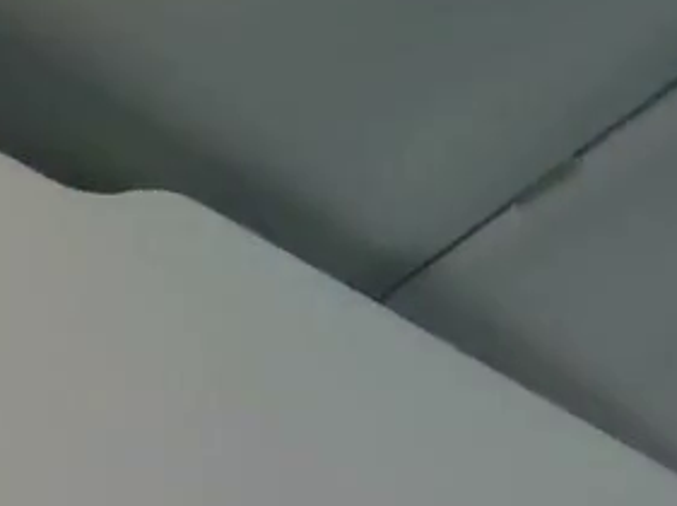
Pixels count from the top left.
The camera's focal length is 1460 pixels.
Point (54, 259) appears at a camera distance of 65.4 cm.
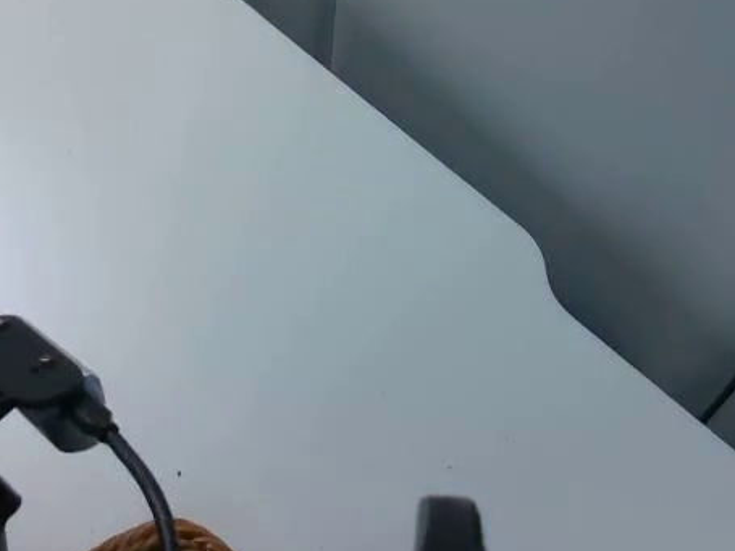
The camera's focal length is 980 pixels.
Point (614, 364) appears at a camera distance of 61.5 cm.
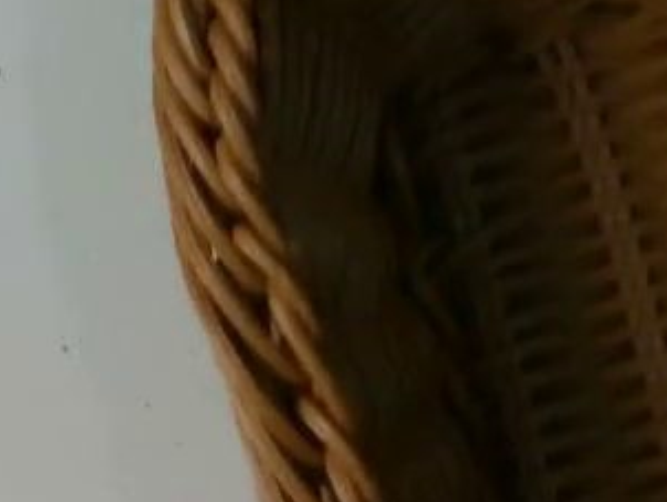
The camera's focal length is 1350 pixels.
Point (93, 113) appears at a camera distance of 24.6 cm.
